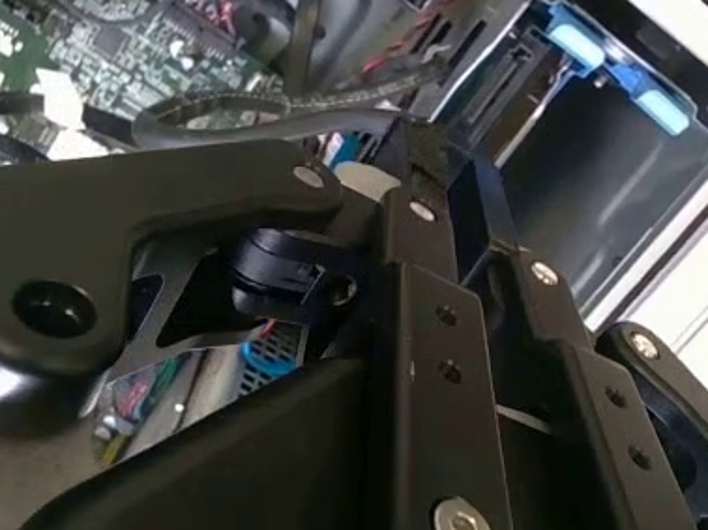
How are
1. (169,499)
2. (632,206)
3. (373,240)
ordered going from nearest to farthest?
(169,499) → (373,240) → (632,206)

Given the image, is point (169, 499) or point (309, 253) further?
point (309, 253)

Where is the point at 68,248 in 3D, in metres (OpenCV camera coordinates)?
(-0.029, -0.002, 0.077)

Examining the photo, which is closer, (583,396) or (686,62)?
(583,396)

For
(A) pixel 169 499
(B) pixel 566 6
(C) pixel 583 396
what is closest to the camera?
(A) pixel 169 499

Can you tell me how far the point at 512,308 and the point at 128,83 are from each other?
0.856 ft

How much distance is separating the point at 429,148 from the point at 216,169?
54 mm

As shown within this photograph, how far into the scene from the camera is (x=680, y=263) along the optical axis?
38.9cm

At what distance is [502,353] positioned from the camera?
114 millimetres

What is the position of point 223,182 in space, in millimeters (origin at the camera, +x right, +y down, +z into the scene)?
(-17, -11, 100)

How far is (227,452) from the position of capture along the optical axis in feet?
0.23

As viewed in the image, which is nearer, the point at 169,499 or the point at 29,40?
the point at 169,499

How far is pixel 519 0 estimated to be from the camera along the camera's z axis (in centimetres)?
19.0

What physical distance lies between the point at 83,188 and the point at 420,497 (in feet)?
0.17

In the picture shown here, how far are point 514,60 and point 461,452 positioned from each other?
147 mm

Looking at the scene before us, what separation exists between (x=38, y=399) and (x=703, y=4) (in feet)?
0.56

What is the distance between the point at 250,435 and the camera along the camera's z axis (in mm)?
74

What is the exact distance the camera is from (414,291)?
9.4cm

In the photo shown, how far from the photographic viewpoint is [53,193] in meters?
0.08

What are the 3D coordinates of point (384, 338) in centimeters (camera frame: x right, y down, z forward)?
(0.4, 0.8, 8.8)

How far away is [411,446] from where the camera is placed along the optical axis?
0.234 ft

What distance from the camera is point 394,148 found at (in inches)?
5.59
